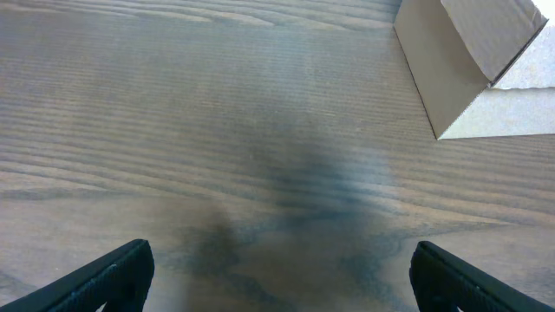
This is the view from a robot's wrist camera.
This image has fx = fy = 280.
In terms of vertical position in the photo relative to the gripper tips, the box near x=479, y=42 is further up.
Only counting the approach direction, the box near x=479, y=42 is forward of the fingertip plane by 0.10 metres.
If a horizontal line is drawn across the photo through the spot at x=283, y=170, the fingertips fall below it.
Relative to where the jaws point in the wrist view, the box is 0.06 metres up.
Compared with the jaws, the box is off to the right.
